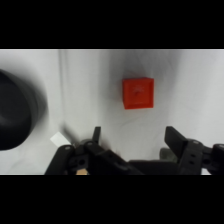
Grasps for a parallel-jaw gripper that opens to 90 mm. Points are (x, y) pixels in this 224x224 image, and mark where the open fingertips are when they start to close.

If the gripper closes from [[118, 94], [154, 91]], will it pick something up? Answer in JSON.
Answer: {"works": true}

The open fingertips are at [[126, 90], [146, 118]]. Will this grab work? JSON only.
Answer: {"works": false, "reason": "finger_hits_object"}

